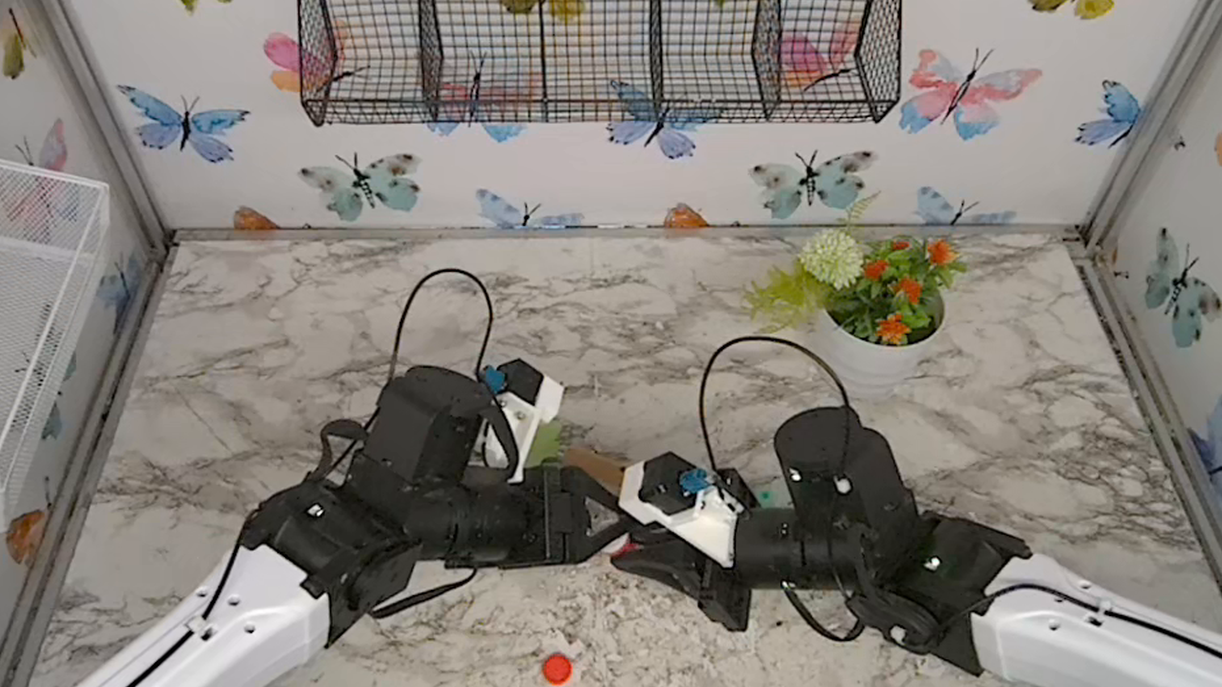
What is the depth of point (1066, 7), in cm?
104.2
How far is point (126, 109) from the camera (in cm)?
112.4
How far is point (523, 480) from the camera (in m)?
0.686
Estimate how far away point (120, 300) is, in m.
1.217
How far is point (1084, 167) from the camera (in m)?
1.194
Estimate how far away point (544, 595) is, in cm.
93.4
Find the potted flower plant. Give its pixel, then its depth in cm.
(871, 305), 99.5 cm
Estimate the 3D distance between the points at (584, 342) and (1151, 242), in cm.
68.5
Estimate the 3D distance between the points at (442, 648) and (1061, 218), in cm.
93.2
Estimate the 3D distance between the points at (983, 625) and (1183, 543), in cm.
55.4
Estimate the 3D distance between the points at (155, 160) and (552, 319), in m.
0.512
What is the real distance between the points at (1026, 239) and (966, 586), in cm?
78.3
